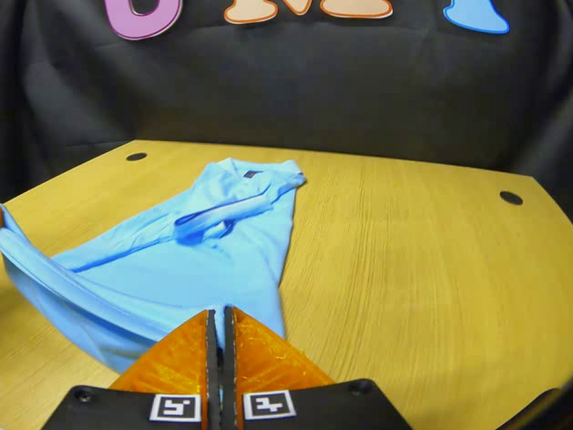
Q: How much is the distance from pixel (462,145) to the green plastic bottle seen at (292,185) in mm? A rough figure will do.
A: No green plastic bottle in view, so I can't say.
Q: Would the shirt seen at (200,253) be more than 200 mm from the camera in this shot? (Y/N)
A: Y
